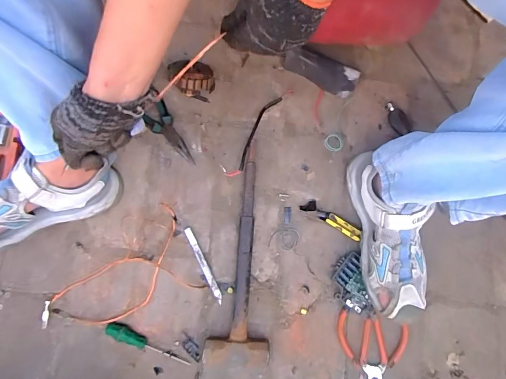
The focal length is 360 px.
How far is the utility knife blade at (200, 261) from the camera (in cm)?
60.0
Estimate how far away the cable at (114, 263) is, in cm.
59.0
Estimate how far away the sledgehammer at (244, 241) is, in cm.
59.1
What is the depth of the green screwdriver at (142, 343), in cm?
57.1
